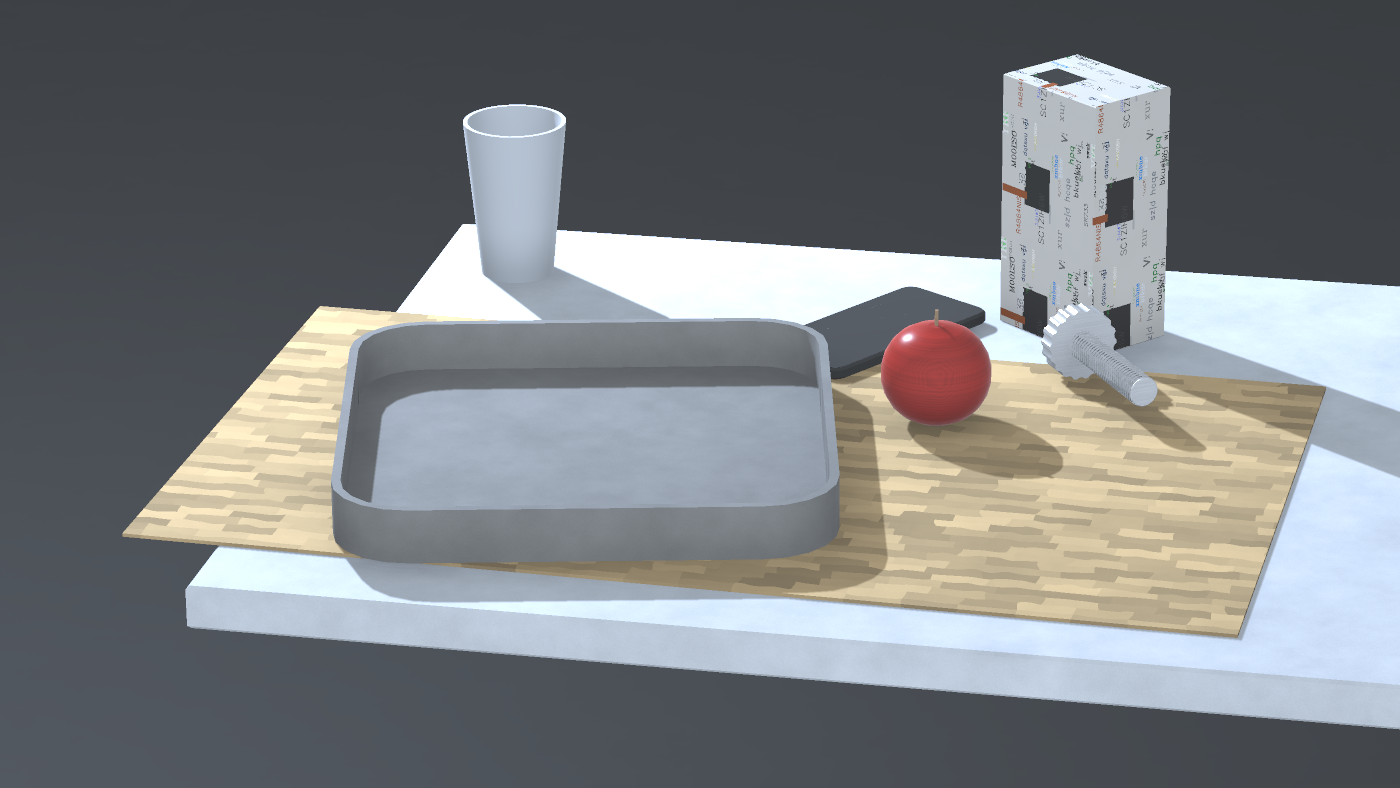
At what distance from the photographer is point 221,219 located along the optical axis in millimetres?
5801

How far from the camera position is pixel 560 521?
3146 mm

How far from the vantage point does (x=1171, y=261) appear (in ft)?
18.55

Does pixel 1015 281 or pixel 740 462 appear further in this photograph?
pixel 1015 281

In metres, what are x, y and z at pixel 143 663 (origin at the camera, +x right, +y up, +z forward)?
(-0.498, -0.241, 4.711)

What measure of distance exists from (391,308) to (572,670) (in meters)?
0.94

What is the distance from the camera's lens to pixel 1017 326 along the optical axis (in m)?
3.52

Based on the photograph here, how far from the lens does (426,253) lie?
5.70 meters

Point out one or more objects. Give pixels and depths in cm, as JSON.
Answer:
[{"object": "bolt", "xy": [1092, 352], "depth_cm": 338.8}, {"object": "box", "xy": [1084, 196], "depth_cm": 343.1}]

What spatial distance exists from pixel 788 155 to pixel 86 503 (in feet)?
4.00

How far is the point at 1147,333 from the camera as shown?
349.2cm

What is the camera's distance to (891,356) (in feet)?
10.94

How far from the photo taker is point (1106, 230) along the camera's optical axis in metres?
3.44

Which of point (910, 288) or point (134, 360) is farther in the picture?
point (134, 360)

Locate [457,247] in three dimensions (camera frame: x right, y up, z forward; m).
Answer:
(-0.169, 0.102, 3.674)

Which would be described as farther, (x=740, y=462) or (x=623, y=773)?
(x=623, y=773)

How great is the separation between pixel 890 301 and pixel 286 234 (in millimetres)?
2294

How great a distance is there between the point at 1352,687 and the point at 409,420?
0.68 meters
